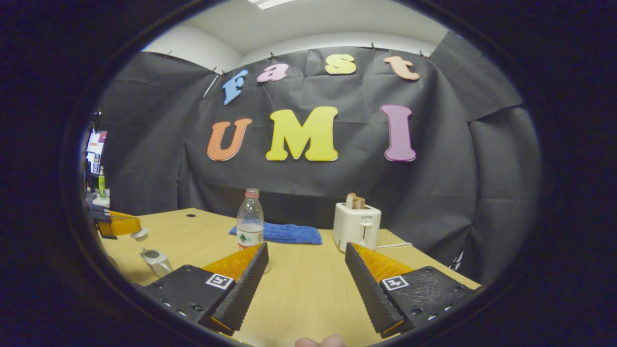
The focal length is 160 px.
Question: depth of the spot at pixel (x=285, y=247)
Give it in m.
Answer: 0.487 metres

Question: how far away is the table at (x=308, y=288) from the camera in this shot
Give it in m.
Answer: 0.263 metres

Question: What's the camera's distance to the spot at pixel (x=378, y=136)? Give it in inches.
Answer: 25.4 inches

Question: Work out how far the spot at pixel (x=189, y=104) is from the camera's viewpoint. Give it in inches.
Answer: 31.1 inches

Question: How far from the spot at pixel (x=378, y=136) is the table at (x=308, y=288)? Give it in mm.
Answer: 717 millimetres

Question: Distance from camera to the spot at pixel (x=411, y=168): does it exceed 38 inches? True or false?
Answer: false

